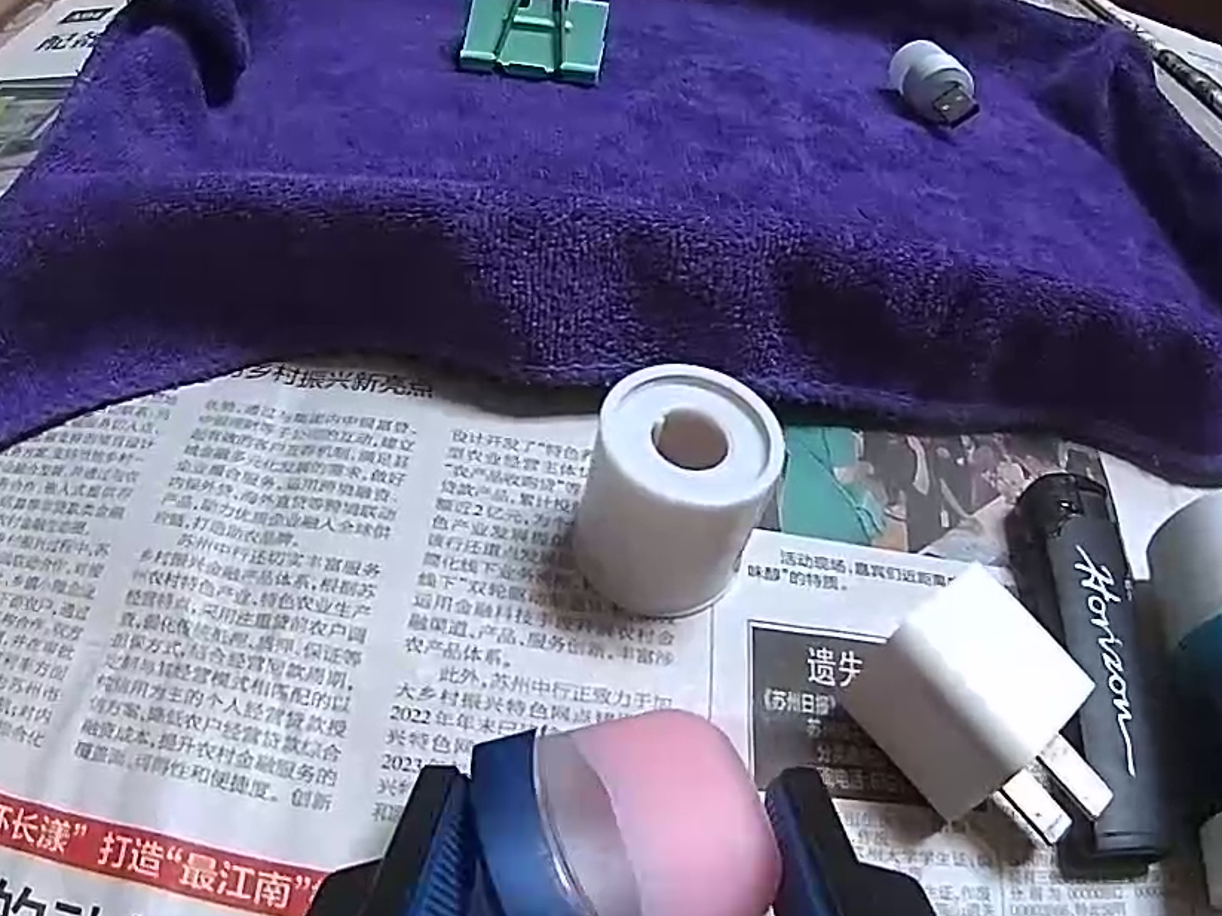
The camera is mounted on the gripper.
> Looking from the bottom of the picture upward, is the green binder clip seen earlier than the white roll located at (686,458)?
no
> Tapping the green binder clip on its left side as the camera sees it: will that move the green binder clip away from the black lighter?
no
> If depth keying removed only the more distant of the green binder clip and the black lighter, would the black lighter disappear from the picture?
no
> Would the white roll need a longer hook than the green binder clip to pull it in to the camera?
no
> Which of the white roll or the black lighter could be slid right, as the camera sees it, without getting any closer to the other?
the black lighter
